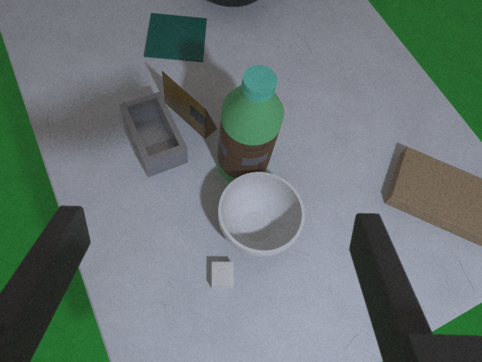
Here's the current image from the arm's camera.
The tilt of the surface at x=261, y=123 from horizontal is 61°.
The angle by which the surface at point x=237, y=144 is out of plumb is 0°.
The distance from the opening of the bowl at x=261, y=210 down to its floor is 1.7 inches.
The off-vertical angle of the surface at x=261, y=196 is 40°.
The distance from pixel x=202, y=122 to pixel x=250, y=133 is 4.3 inches.
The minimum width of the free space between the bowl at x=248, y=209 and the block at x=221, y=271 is 0.5 inches.
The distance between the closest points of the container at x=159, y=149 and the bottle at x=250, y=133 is 1.3 inches.
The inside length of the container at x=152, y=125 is 2.7 inches.
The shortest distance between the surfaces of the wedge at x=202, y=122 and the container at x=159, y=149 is 0.3 inches.
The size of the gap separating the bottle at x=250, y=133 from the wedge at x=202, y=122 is 0.9 inches.
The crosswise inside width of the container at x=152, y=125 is 1.4 inches.
